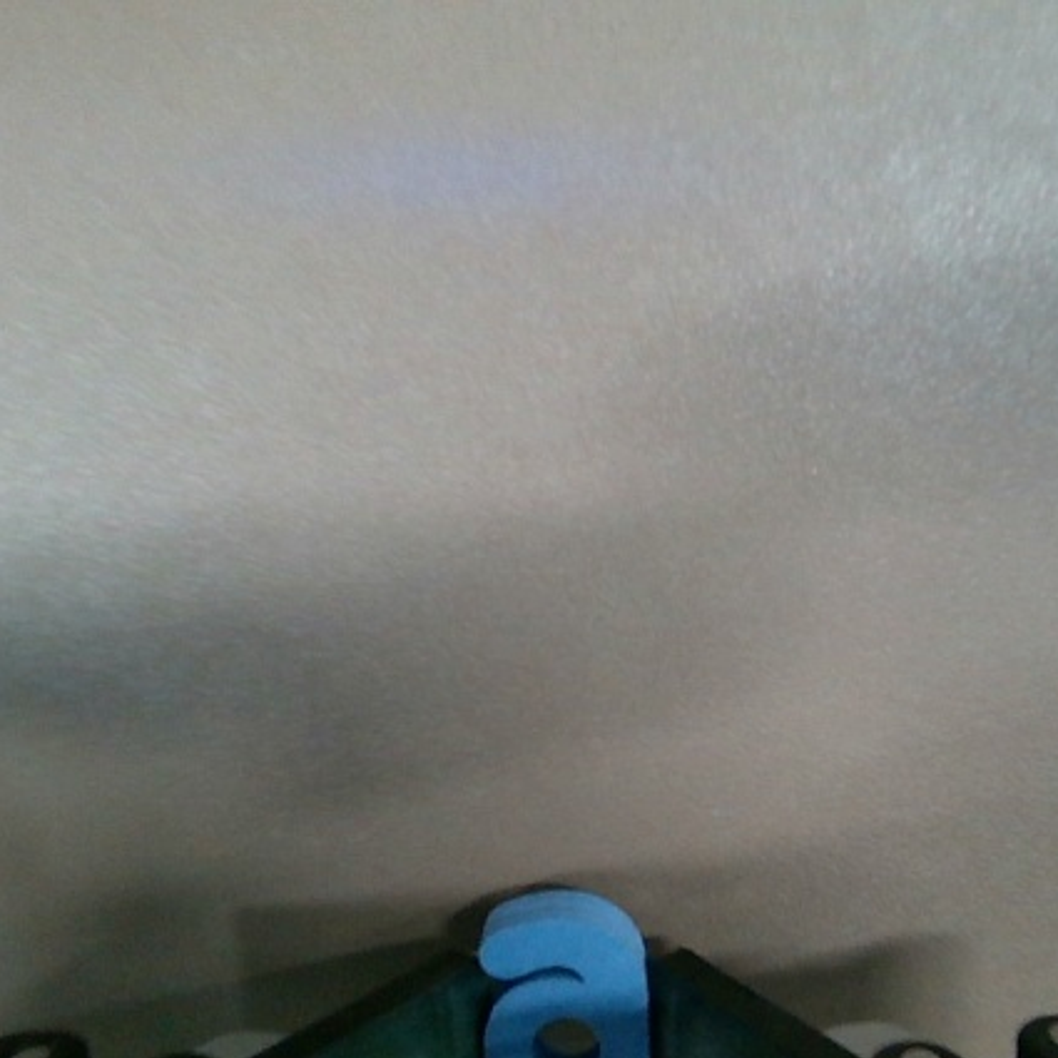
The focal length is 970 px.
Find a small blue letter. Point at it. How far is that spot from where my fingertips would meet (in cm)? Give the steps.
Where the fingertips would meet: pixel (574, 952), depth ≈ 16.4 cm
Small blue letter: pixel (568, 947), depth ≈ 13.3 cm
Forward = object depth - fingertip depth = 13.3 - 16.4 = -3.1 cm
Right of the fingertips ≈ 0.1 cm
Down from the fingertips ≈ -1.2 cm
Total distance = √(forward² + right² + down²) = √((-3.1)² + 0.1² + (-1.2)²) = 3.3 cm
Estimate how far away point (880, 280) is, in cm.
13.0
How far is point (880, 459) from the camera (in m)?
0.134
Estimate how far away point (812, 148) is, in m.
0.127
